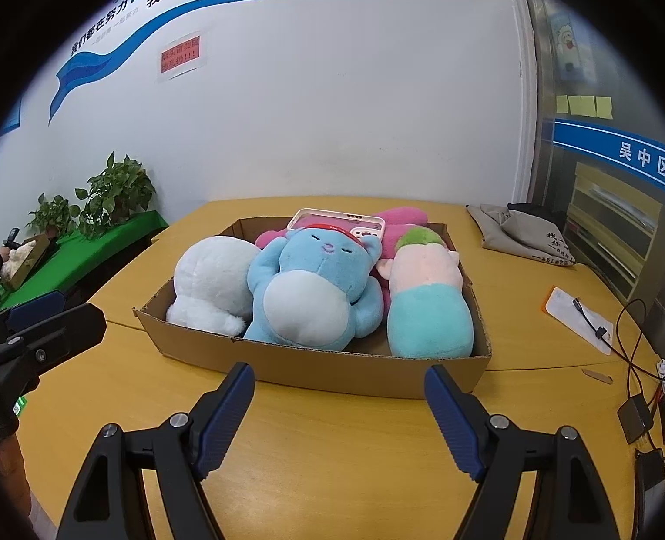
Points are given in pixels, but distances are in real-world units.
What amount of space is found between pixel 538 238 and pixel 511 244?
117 millimetres

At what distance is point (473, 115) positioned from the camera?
762 millimetres

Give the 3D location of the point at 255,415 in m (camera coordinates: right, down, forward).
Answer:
(-0.091, 0.166, 0.267)

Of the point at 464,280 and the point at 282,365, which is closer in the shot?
the point at 282,365

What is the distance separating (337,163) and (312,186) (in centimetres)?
13.7

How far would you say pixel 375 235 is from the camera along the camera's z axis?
14.67 inches

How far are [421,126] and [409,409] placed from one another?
91.2 centimetres

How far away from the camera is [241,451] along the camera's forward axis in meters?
0.23

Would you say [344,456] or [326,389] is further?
[326,389]

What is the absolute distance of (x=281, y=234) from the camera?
524mm

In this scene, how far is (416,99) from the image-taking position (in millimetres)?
779

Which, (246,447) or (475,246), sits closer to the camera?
(246,447)

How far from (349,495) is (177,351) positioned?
0.28 metres

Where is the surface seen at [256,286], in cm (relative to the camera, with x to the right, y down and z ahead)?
(-9.5, 2.0, 32.5)

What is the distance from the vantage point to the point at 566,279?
1.585ft

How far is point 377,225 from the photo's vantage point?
431 mm

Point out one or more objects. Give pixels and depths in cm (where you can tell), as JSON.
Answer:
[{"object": "red notice", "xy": [180, 55]}, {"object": "box", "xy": [337, 375], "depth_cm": 26.9}]

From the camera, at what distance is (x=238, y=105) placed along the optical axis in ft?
2.86
